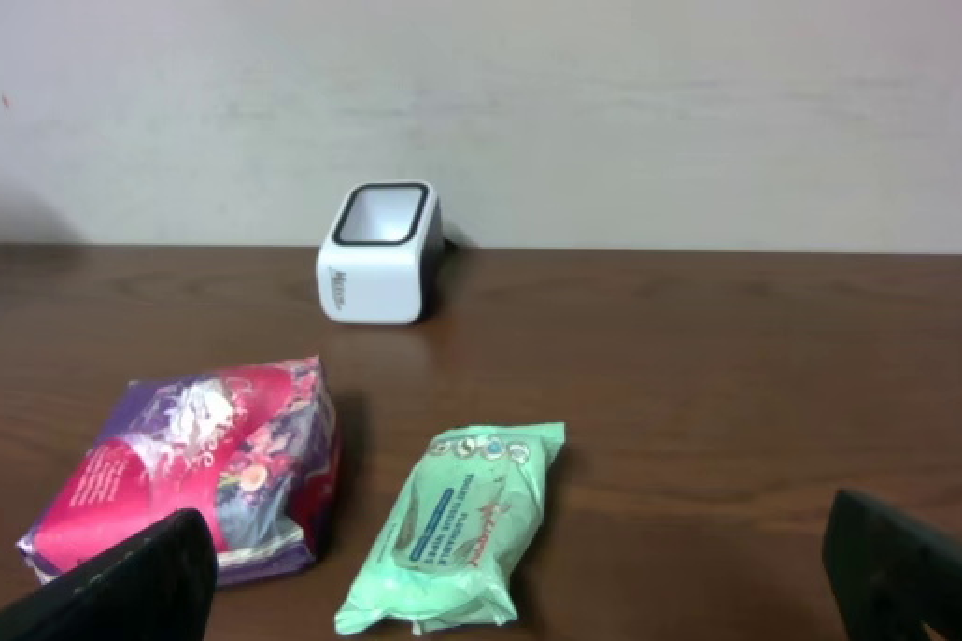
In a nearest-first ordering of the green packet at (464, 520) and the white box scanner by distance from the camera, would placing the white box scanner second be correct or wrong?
Correct.
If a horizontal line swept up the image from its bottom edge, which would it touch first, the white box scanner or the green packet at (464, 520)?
The green packet.
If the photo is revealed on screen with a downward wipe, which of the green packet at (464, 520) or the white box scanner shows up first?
The white box scanner.
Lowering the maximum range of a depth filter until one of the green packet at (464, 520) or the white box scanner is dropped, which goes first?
The white box scanner.
